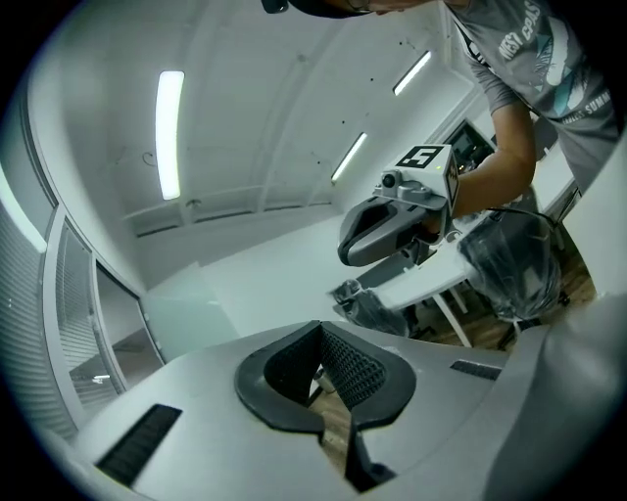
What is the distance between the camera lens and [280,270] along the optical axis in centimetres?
258.6

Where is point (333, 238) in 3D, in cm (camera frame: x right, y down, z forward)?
(47.8, -29.3, 382.3)

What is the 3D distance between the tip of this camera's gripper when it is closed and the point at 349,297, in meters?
1.415

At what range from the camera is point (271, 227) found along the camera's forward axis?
3.280 metres

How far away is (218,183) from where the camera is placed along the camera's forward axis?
8.154 feet

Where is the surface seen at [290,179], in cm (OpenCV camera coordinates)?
(-63.3, -179.3, 354.8)

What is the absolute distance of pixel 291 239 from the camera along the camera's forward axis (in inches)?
125.47

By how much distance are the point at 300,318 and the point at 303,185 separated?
338.2cm

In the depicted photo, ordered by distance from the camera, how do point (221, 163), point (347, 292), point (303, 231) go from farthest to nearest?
point (303, 231)
point (221, 163)
point (347, 292)

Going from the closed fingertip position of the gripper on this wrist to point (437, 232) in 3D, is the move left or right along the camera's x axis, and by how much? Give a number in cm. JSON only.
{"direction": "right", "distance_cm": 12.8}

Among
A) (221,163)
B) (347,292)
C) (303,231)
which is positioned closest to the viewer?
(347,292)

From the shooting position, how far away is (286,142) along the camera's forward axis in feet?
8.863

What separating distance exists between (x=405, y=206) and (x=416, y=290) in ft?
4.229

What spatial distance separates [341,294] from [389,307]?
49.9 centimetres

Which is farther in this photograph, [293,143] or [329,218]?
[329,218]

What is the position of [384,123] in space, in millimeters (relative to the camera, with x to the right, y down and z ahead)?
(1959, -3570, 3209)

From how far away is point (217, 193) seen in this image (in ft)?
8.329

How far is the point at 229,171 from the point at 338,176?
268.1 centimetres

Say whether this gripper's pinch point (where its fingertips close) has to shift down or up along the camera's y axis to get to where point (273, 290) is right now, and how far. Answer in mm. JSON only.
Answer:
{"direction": "down", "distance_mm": 608}

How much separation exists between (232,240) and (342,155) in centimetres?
371.7

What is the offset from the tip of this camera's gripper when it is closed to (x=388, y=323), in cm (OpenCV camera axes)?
(73.5, 70.1, 121.4)

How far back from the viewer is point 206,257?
2173 millimetres

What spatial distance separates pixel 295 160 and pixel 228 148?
155.4 cm

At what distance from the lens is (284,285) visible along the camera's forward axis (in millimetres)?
2438

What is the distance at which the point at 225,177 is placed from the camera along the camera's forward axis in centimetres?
248.5

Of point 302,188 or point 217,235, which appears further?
point 302,188

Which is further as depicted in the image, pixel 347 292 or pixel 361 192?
pixel 361 192
